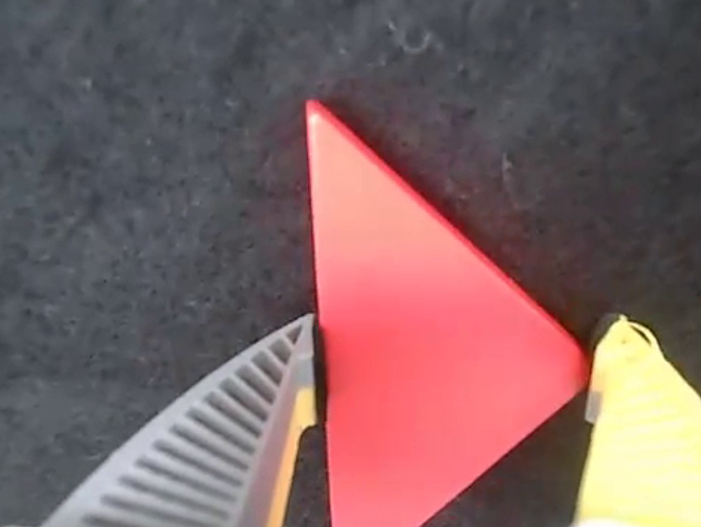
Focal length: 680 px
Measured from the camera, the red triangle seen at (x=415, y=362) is 118 mm away.
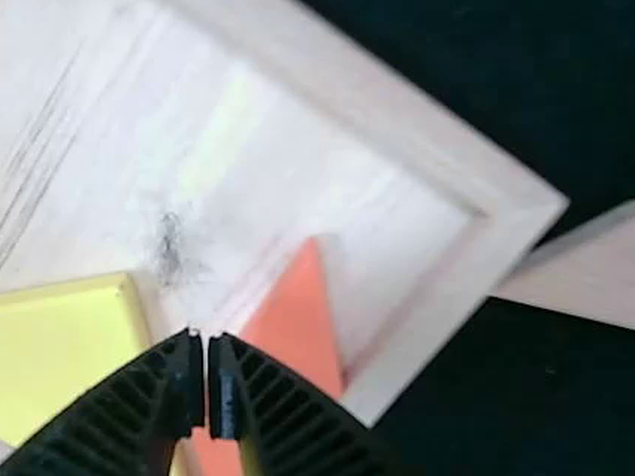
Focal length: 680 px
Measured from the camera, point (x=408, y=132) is 132 mm away.
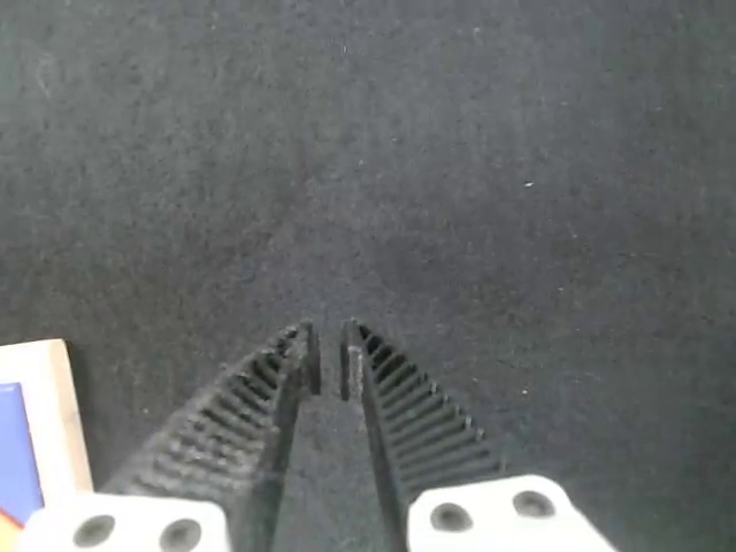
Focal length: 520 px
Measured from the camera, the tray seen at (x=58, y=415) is 155 mm away.
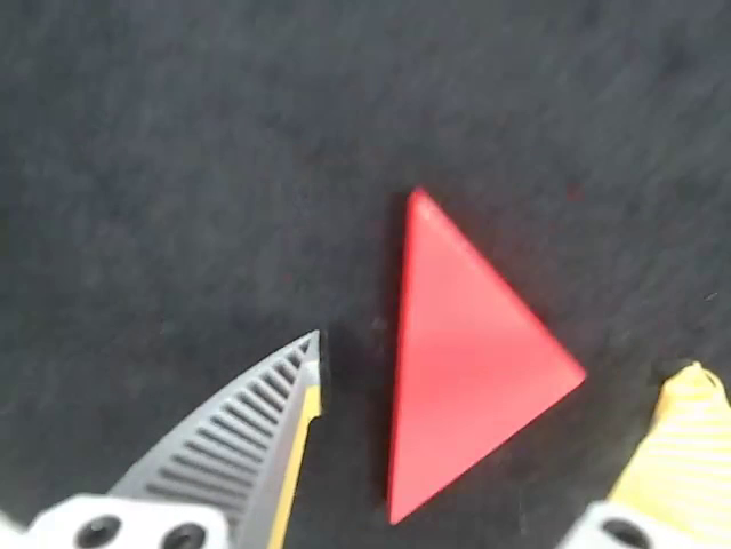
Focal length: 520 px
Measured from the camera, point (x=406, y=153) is 120 mm away.
